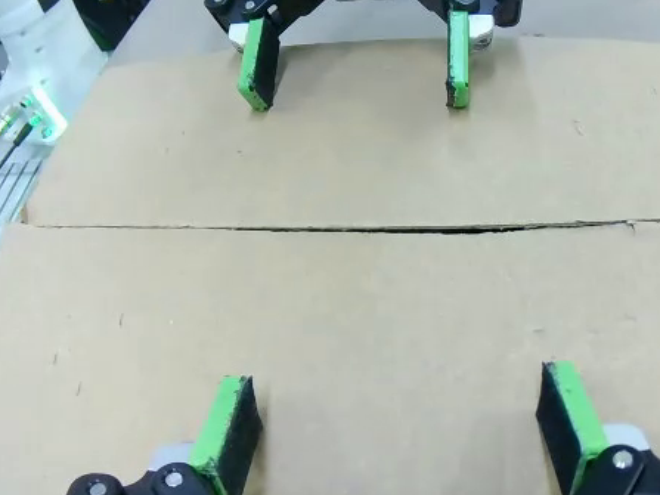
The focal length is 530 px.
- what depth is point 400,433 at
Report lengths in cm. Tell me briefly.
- 15.4 centimetres or so.
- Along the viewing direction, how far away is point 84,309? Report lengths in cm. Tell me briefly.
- That's 19.9 centimetres.
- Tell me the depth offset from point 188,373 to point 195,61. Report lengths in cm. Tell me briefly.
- Looks like 10.8 centimetres.
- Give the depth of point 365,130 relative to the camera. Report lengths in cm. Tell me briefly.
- Around 23.1 centimetres.
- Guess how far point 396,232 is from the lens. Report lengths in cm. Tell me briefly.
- 19.8 centimetres, roughly.
